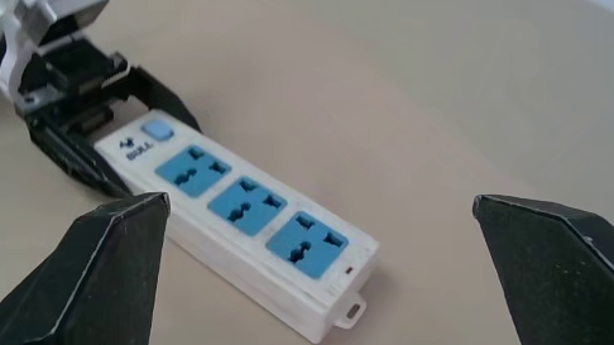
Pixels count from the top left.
### After a horizontal mirror of the image, is the power strip found to the right or left of the blue switch?
Left.

### If a tracker's offset is estimated x minus true x (rightward positive), and it put the estimate on the power strip when the truth was the blue switch, is the offset positive or negative?
Positive.

